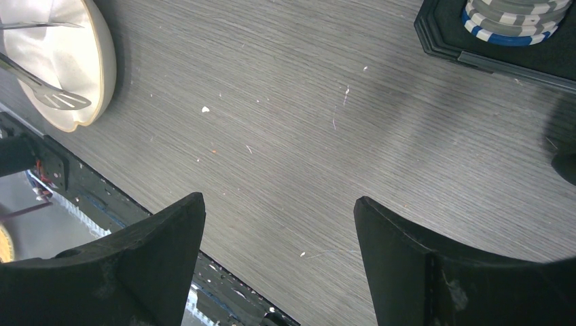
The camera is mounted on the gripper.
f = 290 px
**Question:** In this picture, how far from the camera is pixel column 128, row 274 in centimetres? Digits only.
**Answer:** 7.6

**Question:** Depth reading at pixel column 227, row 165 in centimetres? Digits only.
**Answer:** 32.3

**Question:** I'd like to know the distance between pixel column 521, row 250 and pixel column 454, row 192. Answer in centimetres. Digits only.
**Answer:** 6.1

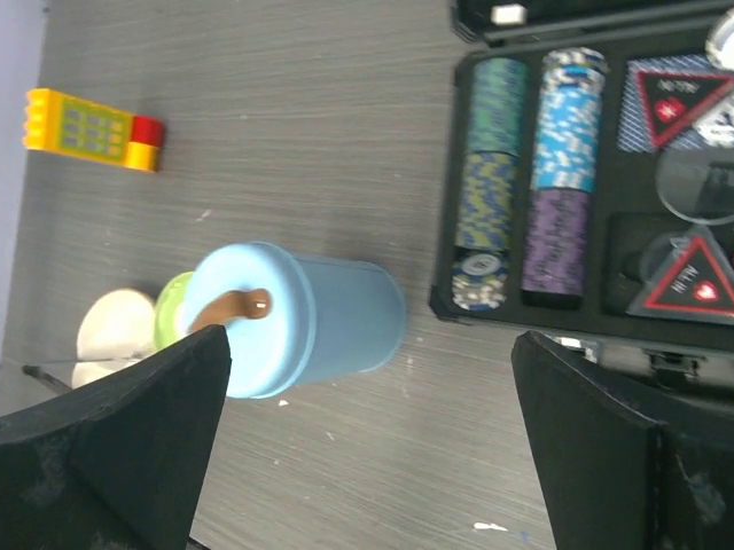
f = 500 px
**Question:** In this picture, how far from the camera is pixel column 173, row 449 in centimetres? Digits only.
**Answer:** 11.0

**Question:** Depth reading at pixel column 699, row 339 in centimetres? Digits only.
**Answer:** 28.9

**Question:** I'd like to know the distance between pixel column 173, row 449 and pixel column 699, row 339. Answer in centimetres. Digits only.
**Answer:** 30.0

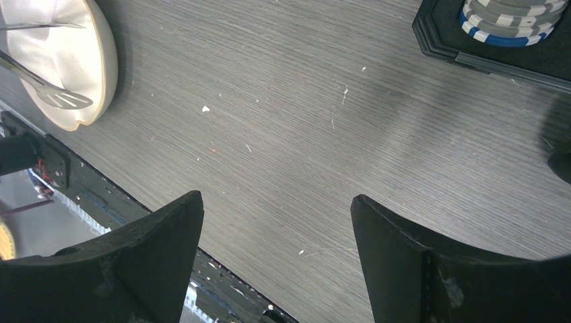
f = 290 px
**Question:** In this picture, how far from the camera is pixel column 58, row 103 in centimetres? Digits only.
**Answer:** 33.2

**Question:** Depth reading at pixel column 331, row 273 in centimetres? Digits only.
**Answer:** 30.5

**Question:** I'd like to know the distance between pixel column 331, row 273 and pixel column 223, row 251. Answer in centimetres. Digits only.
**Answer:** 14.8

